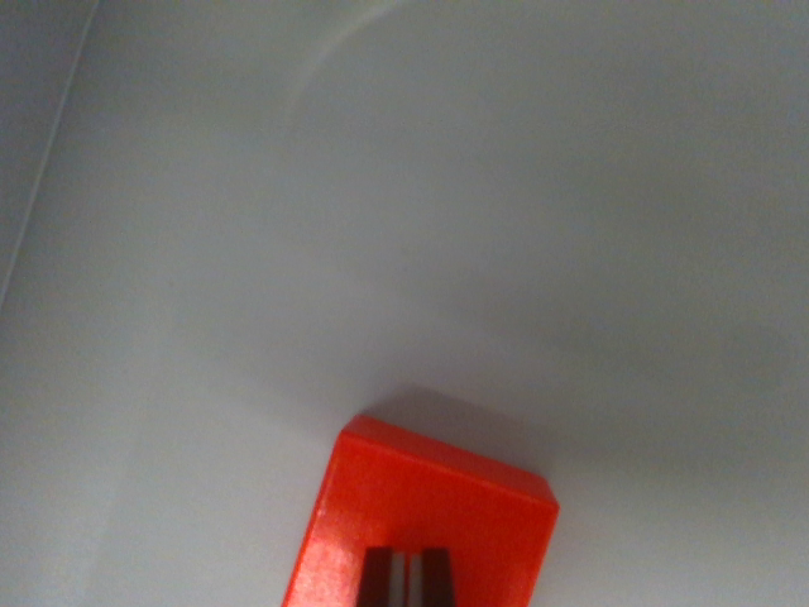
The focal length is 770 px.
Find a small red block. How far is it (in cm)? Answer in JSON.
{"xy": [408, 492], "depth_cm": 14.6}
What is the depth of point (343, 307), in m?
0.167
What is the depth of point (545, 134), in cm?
16.4
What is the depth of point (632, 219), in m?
0.163
